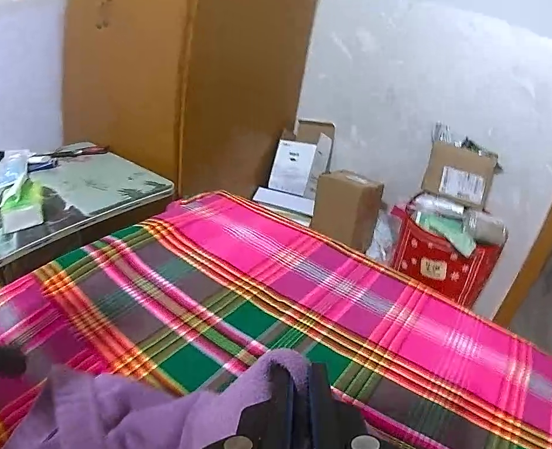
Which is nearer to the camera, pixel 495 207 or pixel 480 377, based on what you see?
pixel 480 377

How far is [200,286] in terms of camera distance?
344 mm

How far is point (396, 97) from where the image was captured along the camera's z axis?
107.4 centimetres

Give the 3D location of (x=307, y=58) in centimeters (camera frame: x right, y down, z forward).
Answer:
(10.4, -61.2, 122.4)

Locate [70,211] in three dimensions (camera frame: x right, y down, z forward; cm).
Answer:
(-44.8, -4.3, 69.8)

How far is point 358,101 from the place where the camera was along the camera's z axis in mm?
1158

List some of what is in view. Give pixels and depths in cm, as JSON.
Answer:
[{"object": "plaid bedcover", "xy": [363, 301], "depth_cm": 35.5}, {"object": "wardrobe", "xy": [187, 13], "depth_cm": 75.6}, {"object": "side tabletop", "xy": [105, 184], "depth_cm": 83.0}]

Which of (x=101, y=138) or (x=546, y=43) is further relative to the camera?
(x=101, y=138)

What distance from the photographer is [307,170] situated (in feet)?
3.98

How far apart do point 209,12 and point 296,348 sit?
0.84m

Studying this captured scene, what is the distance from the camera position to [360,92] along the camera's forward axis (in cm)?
114.6

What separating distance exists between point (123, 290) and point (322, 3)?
47.39 inches

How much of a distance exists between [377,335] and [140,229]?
0.29 metres

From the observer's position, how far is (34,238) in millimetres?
596

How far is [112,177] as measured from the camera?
2.859 ft

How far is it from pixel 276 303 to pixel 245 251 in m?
0.09

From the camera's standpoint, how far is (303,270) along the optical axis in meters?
0.39

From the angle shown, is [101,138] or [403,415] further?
[101,138]
